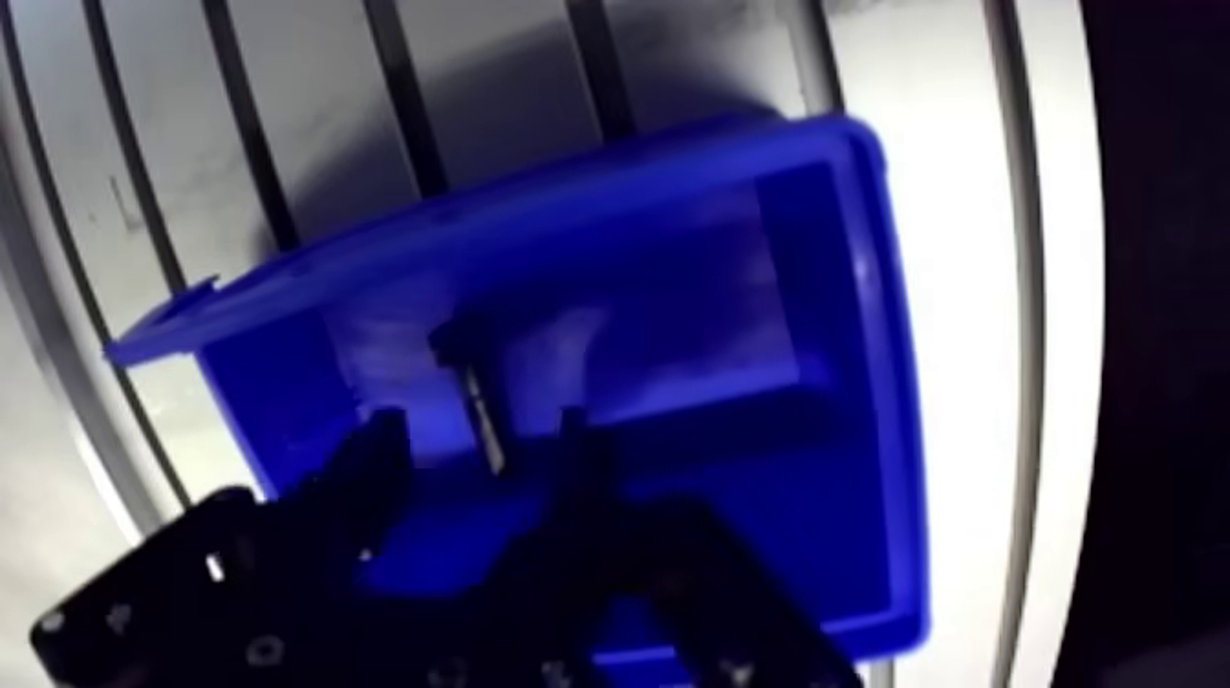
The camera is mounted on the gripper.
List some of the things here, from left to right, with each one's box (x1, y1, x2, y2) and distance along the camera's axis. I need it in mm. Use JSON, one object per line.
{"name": "blue plastic bin", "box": [108, 117, 928, 659], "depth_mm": 175}
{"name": "small black metal tool", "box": [428, 309, 514, 476], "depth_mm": 180}

